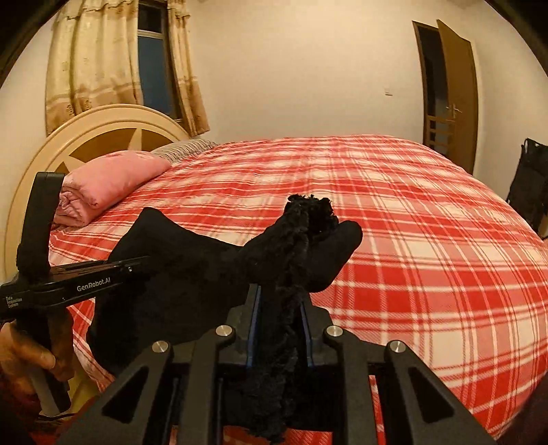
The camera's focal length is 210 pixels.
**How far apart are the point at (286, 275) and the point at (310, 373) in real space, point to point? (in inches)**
~2.2in

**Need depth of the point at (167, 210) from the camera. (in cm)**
~52.1cm

